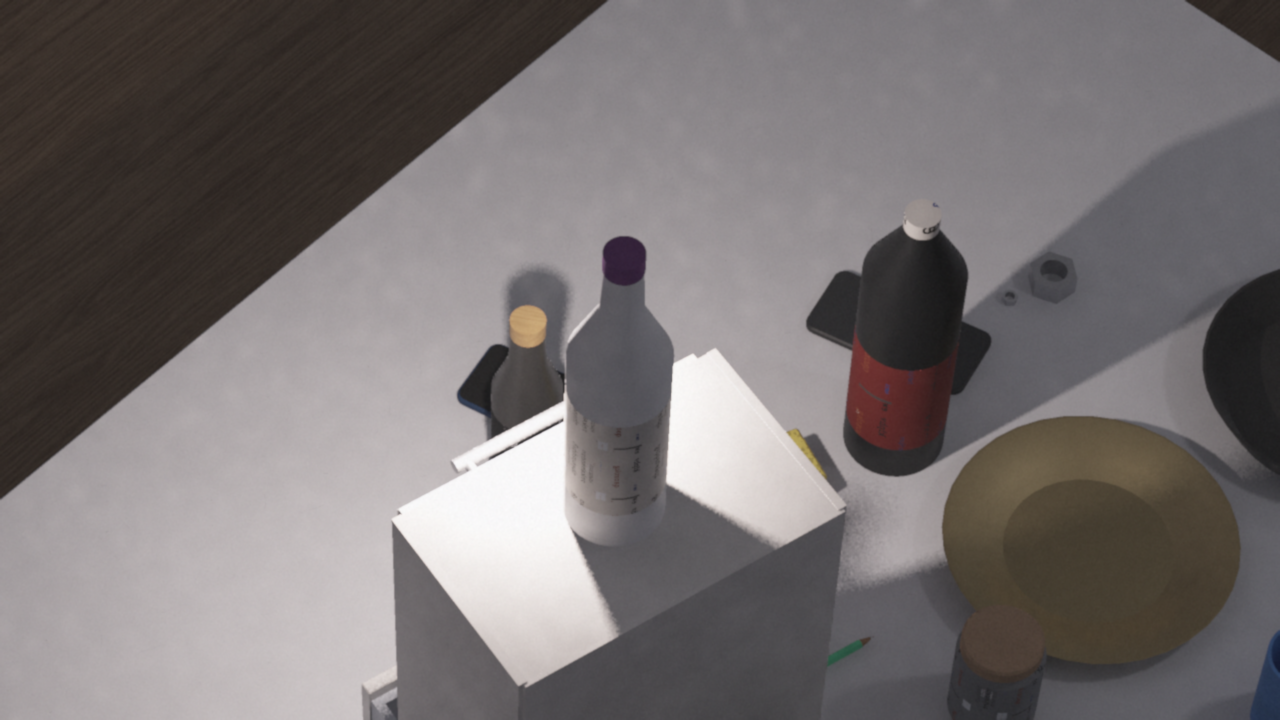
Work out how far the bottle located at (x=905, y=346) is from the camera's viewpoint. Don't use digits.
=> three hundred forty-seven centimetres
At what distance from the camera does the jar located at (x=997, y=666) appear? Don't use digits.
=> three hundred thirty-eight centimetres
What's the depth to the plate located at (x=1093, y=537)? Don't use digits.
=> three hundred fifty-eight centimetres
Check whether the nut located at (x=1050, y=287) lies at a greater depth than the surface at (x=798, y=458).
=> yes
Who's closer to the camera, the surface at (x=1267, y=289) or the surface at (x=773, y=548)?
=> the surface at (x=773, y=548)
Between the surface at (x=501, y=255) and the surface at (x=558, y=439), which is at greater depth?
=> the surface at (x=501, y=255)
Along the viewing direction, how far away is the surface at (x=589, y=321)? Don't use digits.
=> two hundred ninety-one centimetres
